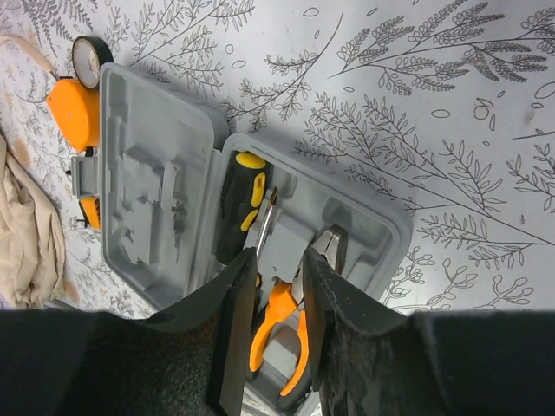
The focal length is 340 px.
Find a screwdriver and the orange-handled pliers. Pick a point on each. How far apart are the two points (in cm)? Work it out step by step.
Screwdriver: pixel (244, 188), depth: about 20.3 cm
Orange-handled pliers: pixel (286, 295), depth: about 21.5 cm
Difference in the image plane: about 7.1 cm
Depth difference = 21.5 - 20.3 = 1.2 cm
Total distance = sqrt(difference in the image plane^2 + depth difference^2) = sqrt(7.1^2 + 1.2^2) = 7.2 cm
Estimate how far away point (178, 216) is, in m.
0.268
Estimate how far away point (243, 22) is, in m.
0.199
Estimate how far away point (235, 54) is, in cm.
20.8
